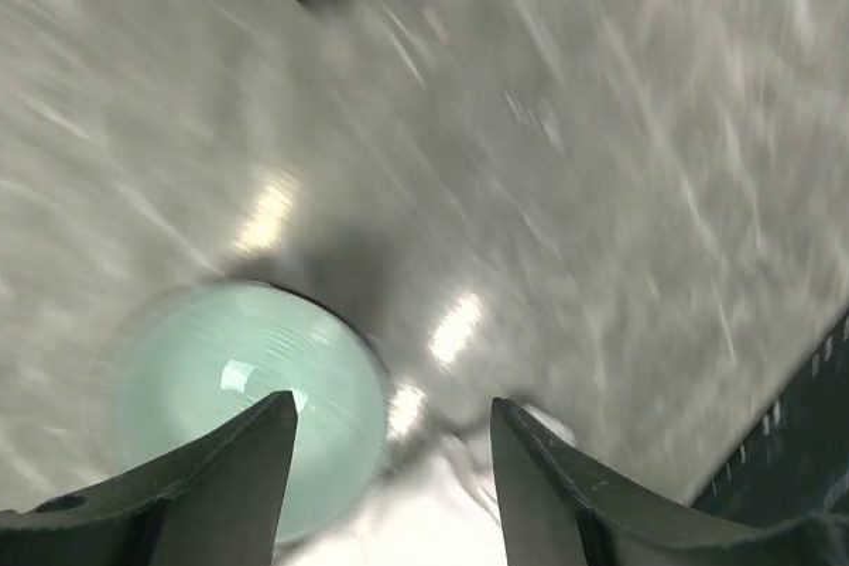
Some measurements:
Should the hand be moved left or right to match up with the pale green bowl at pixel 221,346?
Left
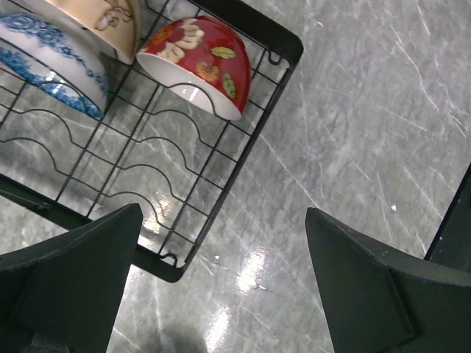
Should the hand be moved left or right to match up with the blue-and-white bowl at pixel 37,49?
Left
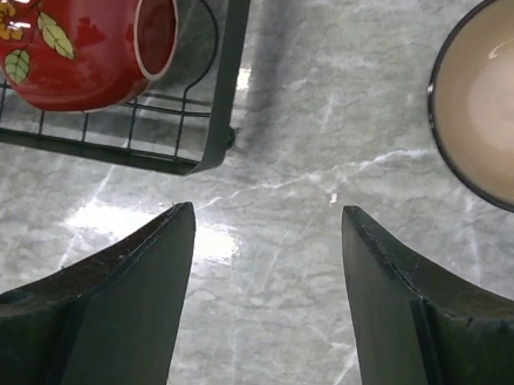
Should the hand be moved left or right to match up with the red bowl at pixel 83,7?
Left
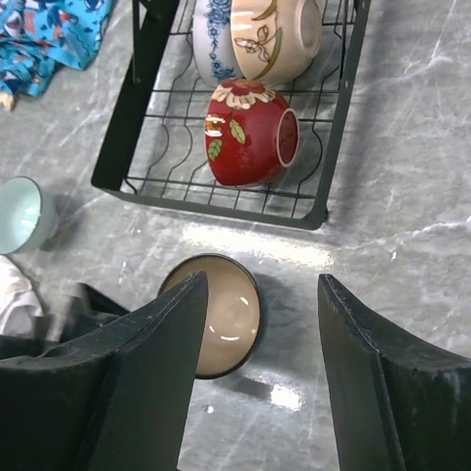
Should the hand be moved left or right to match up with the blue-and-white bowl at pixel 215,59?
Left
